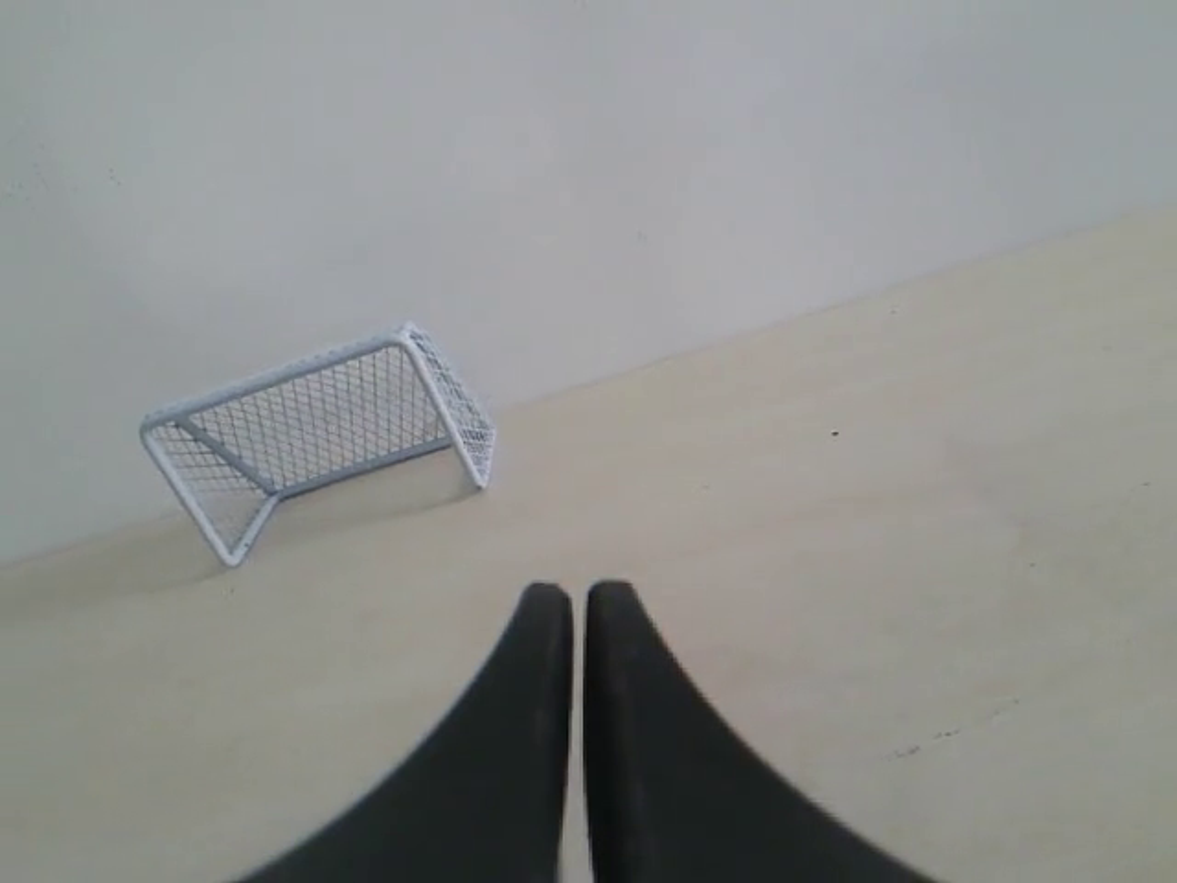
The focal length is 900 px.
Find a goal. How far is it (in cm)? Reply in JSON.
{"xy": [365, 405], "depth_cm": 71.3}
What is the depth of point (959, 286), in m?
0.673
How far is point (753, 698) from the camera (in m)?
0.391
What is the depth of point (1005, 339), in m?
0.582
